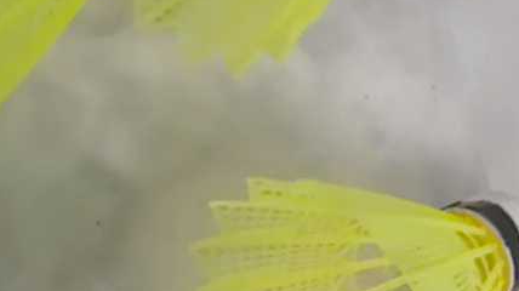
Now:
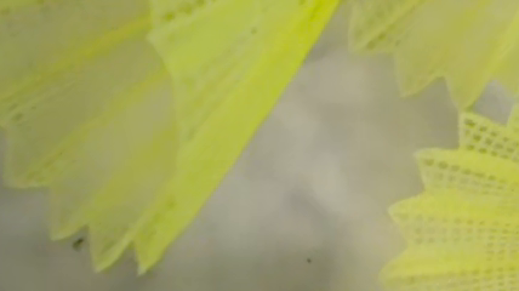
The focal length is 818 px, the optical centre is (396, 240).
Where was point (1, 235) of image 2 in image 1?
out of view
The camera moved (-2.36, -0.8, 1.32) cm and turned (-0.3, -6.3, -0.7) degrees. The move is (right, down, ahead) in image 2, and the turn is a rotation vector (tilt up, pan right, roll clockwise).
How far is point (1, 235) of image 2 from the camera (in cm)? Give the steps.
Same point in image 1: out of view, so can't triangulate
Depth ≈ 13.2 cm
